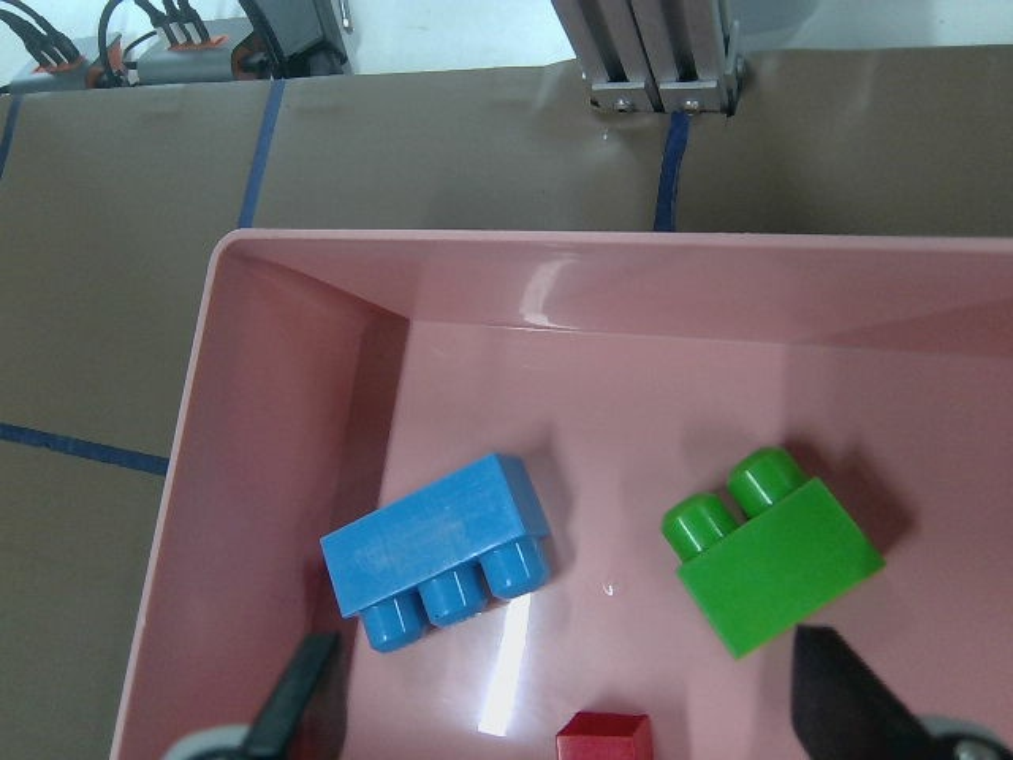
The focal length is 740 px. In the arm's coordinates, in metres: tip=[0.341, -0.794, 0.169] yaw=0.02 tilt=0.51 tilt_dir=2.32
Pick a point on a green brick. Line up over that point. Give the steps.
Green brick: pixel (762, 573)
Spot straight below the gripper: (678, 610)
Gap right in the picture ≈ 0.037 m
Gap up in the picture ≈ 0.014 m
Picture right, in the arm's axes = (cos(yaw), sin(yaw)) = (cos(0.02), sin(0.02)) = (1.000, 0.020)
Picture up, in the arm's axes = (-sin(yaw), cos(yaw)) = (-0.020, 1.000)
Move = gap right × picture right + gap up × picture up = 0.037 × (1.000, 0.020) + 0.014 × (-0.020, 1.000) = (0.037, 0.015) m
Goal = tip + move = (0.341, -0.794) + (0.037, 0.015) = (0.378, -0.779) m
Distance to move = √(0.037² + 0.015²) = 0.040 m
Lined up before moving (within 0.02 m)? 0.040 ≥ 0.02, so no
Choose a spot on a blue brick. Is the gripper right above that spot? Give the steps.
Blue brick: pixel (402, 566)
Spot straight below the gripper: (678, 610)
Gap right in the picture ≈ -0.111 m
Gap up in the picture ≈ 0.020 m
Picture right, in the arm's axes = (cos(yaw), sin(yaw)) = (cos(0.02), sin(0.02)) = (1.000, 0.020)
Picture up, in the arm's axes = (-sin(yaw), cos(yaw)) = (-0.020, 1.000)
Move = gap right × picture right + gap up × picture up = -0.111 × (1.000, 0.020) + 0.020 × (-0.020, 1.000) = (-0.111, 0.018) m
Goal = tip + move = (0.341, -0.794) + (-0.111, 0.018) = (0.230, -0.776) m
Distance to move = √((-0.111)² + 0.018²) = 0.112 m
Lined up (within 0.02 m)? 0.112 ≥ 0.02, so no
